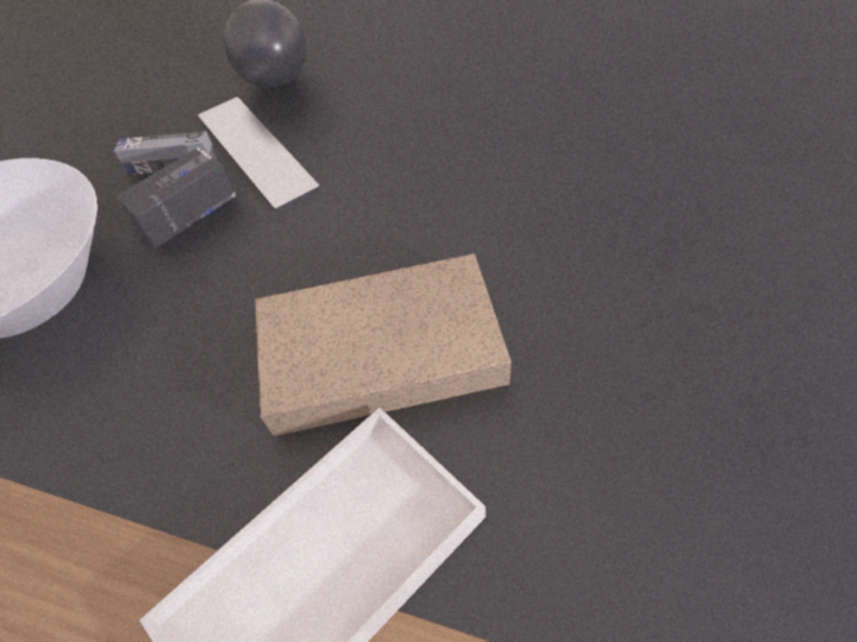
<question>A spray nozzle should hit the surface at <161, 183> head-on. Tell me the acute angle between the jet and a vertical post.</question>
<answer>about 0 deg</answer>
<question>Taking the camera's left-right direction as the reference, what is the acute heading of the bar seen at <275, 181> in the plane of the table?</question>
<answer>about 54 deg</answer>
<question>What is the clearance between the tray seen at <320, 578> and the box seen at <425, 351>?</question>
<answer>about 0.5 cm</answer>
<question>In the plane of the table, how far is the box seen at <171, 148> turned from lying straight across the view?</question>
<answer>about 2 deg</answer>
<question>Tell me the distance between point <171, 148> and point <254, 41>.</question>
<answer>about 9.2 cm</answer>
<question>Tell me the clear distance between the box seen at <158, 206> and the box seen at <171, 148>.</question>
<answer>about 1.0 cm</answer>
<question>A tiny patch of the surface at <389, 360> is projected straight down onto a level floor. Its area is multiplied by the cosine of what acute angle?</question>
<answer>about 0 deg</answer>
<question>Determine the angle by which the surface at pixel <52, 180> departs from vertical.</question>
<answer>about 34 deg</answer>
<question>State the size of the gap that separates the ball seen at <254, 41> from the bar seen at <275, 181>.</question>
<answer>about 1.3 cm</answer>
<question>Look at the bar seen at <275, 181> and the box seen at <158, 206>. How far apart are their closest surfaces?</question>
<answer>about 1.4 cm</answer>
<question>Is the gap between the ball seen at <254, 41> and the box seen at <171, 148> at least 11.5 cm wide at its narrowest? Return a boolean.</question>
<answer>false</answer>
